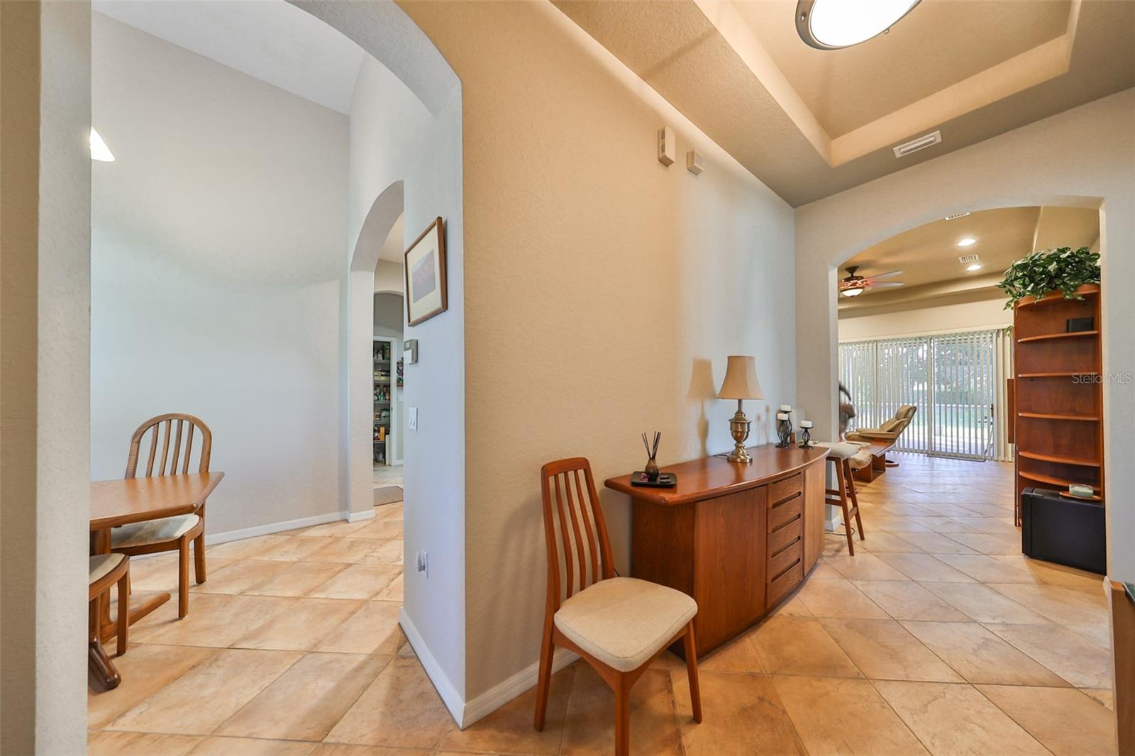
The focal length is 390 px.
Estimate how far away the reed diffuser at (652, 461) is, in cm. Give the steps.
Edges: (653, 432), (656, 481)
Real span ≈ 23.0 cm
Apparent span = sqrt((656 - 653)^2 + (481 - 432)^2) = 49 px
Depth = focal length * real span / apparent span = 390 * 23.0 / 49 = 183.1 cm
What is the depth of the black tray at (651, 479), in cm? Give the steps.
Edges: (630, 478), (677, 480)
Real span ≈ 21.9 cm
Apparent span = sqrt((677 - 630)^2 + (480 - 478)^2) = 47 px
Depth = focal length * real span / apparent span = 390 * 21.9 / 47 = 181.7 cm
